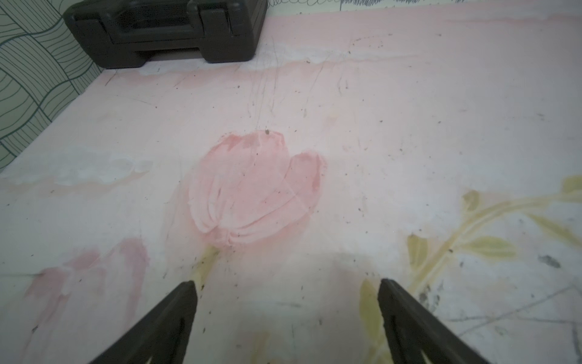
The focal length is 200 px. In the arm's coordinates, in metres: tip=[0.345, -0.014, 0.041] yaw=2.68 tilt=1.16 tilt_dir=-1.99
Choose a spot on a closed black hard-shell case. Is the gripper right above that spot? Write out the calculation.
Closed black hard-shell case: pixel (163, 28)
Where the gripper would land: (291, 303)
Offset right in the image ≈ -0.151 m
Offset up in the image ≈ 0.274 m
Image right, in the arm's axes = (cos(yaw), sin(yaw)) = (cos(2.68), sin(2.68)) = (-0.895, 0.445)
Image up, in the arm's axes = (-sin(yaw), cos(yaw)) = (-0.445, -0.895)
Move = offset right · image right + offset up · image up = -0.151 · (-0.895, 0.445) + 0.274 · (-0.445, -0.895) = (0.013, -0.312) m
New position = tip + move = (0.345, -0.014) + (0.013, -0.312) = (0.358, -0.326) m
Length of the move = √(0.013² + (-0.312)²) = 0.312 m
Lined up (within 0.02 m)? 0.312 ≥ 0.02, so no
